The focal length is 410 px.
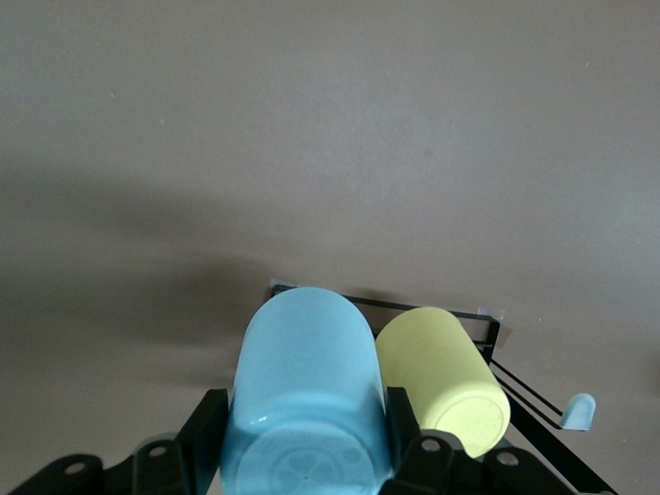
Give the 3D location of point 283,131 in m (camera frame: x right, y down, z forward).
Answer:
(-0.038, -0.096, 0.337)

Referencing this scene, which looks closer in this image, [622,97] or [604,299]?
[622,97]

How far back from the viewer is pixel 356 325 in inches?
7.20

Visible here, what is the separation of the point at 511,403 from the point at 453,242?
0.152 m

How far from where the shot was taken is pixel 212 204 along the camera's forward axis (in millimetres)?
338

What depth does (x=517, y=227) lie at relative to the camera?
397 mm

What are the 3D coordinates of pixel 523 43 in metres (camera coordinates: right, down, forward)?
(0.173, -0.182, 0.360)

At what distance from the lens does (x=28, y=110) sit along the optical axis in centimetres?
30.0

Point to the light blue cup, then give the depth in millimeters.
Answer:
(302, 384), 131 millimeters

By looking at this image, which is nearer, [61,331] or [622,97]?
[61,331]

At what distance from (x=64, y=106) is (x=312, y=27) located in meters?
0.199

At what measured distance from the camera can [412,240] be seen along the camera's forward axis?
379mm

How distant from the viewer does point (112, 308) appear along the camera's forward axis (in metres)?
0.340

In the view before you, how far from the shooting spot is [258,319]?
0.619ft

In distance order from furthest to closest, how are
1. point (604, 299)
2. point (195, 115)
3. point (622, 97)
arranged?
point (604, 299) → point (622, 97) → point (195, 115)

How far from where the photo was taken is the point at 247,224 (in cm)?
34.7

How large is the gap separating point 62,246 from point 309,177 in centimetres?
20.7

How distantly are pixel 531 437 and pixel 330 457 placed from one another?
0.854ft
